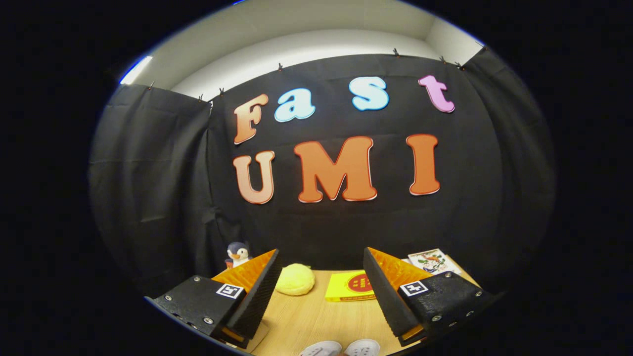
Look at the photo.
**What's the 3D distance the yellow plush ball near (295,279) to pixel (314,244)?
a: 5.9 centimeters
b: 28.7 centimeters
c: 17.0 centimeters
d: 10.0 centimeters**
b

**what's the real distance pixel (312,254) to pixel (307,114)
a: 27.5 centimeters
b: 56.3 centimeters
c: 80.6 centimeters
d: 39.4 centimeters**
c

**Using depth, how far is the flat yellow box near (348,287) from the small penguin toy near (239,253)?
a: 79.8 centimeters
b: 136.5 centimeters
c: 46.7 centimeters
d: 27.3 centimeters**
c

**Please estimate how far pixel (232,255) lies from pixel (366,221).
a: 16.3 centimeters
b: 61.8 centimeters
c: 120.4 centimeters
d: 31.8 centimeters**
b

**Of the two, pixel (312,254) and the small penguin toy near (239,253), which is closest to the camera?
a: pixel (312,254)
b: the small penguin toy near (239,253)**
b

**dist pixel (351,230) to pixel (347,268)?
a: 67.3 centimeters
b: 109.5 centimeters
c: 25.4 centimeters
d: 41.4 centimeters**
c

**How far does the flat yellow box near (348,287) lie from the point of view of this shot?
a: 27.8 centimeters
b: 45.8 centimeters**
b

**distance camera pixel (366,221)
a: 67.8 centimeters
b: 35.0 centimeters**
a

